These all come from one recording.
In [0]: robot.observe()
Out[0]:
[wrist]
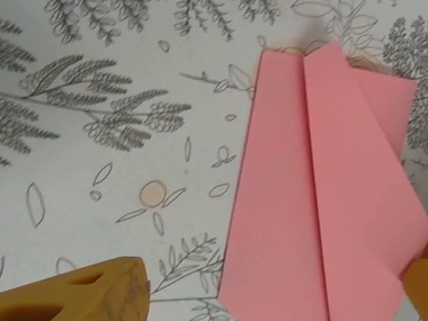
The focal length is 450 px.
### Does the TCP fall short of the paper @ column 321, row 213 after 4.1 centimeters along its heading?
Yes.

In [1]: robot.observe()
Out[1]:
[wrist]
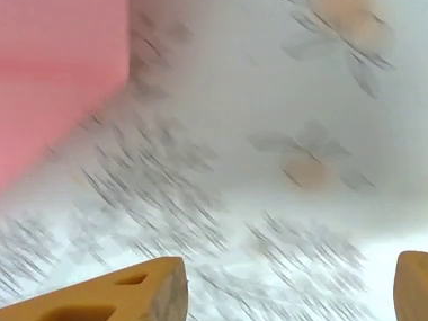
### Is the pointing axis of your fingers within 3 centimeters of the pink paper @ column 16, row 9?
No.

